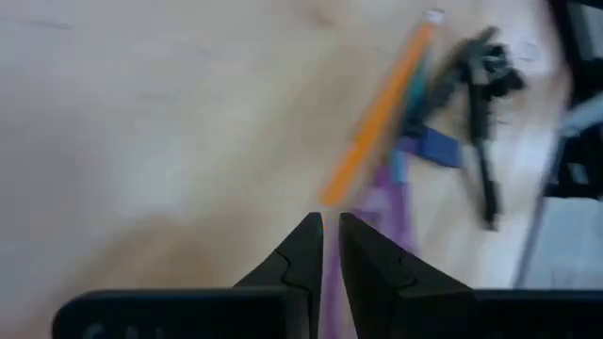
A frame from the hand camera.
how far do the fingers have to go forward to get to the long orange pencil
[cm] Just the number. -> 9.3
Which way, and how far, should the hand shift sideways to be centered on the long orange pencil? [cm] -> 3.8 right
What up/down adjustment of the end effector, in its own frame, centers it on the long orange pencil? [cm] -> 3.0 up
